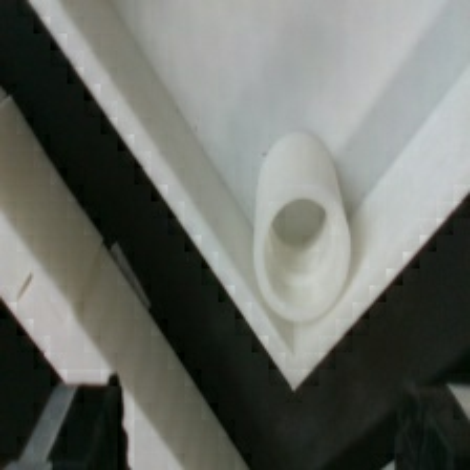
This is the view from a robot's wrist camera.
the round socket real width - 3.0 cm.
the round socket distance from lens - 13.4 cm.
